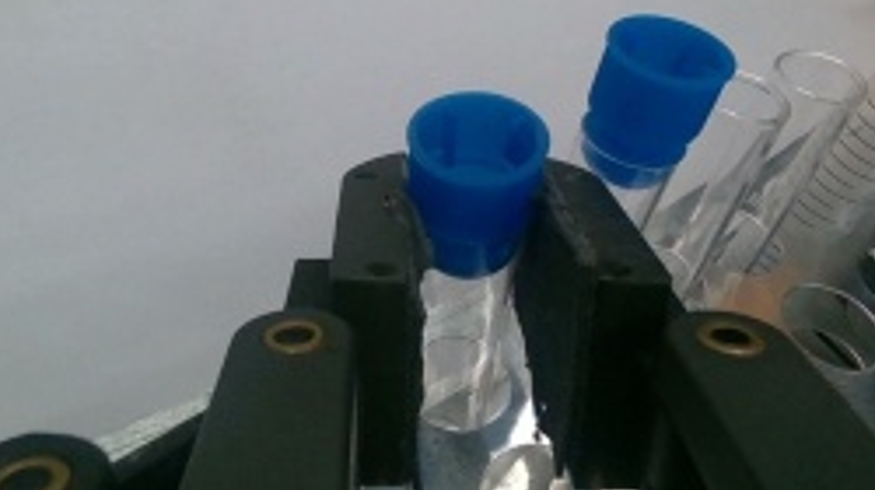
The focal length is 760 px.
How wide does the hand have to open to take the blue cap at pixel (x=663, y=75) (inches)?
about 0.5 in
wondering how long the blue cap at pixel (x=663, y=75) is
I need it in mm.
about 19 mm
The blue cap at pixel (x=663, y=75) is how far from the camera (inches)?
about 3.1 in
